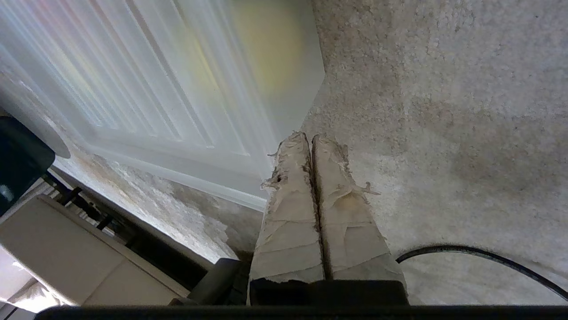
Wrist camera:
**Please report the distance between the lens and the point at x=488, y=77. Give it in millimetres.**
142 mm

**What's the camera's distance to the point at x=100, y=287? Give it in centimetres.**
101.0 cm

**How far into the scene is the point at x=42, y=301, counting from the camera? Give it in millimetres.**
1215 mm

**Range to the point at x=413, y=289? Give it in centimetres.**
34.6 cm

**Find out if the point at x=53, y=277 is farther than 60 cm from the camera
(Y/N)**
Y

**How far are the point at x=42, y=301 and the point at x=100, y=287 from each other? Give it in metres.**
0.456 m

